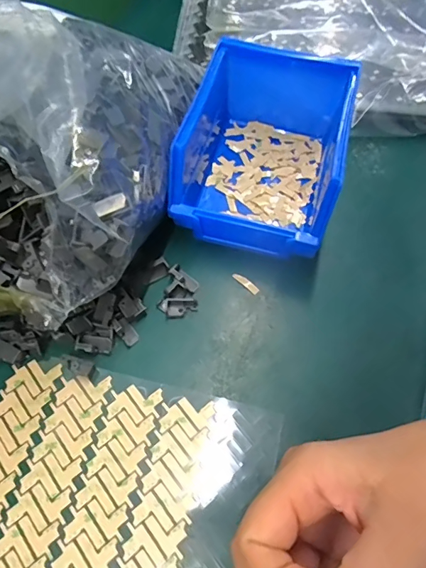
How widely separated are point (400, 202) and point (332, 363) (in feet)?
0.490

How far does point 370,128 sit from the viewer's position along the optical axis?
366 millimetres

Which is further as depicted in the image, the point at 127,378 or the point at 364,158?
the point at 364,158

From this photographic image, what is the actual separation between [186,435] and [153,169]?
0.160 metres

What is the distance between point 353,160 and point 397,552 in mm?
296

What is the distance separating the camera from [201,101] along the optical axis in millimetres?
288

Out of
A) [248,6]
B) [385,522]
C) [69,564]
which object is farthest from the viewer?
[248,6]

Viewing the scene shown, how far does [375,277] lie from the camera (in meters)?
0.310

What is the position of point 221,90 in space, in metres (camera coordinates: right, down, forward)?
(0.007, -0.154, 0.342)

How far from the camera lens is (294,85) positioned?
1.096 ft

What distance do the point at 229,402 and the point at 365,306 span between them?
117 millimetres

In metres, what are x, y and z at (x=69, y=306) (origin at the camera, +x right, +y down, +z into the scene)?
(-0.080, 0.012, 0.239)

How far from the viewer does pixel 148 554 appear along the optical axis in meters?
0.229

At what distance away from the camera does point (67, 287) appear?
9.22 inches

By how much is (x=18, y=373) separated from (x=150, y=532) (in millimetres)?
126

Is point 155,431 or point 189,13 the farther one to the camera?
point 189,13

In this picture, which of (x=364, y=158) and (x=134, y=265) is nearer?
(x=134, y=265)

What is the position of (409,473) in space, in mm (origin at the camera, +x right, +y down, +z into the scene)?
(73, 70, 160)

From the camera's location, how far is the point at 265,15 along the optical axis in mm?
414

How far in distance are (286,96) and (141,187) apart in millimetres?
169

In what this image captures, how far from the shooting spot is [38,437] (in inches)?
10.06

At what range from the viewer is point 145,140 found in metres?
0.251

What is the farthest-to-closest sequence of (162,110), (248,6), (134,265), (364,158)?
(248,6), (364,158), (134,265), (162,110)
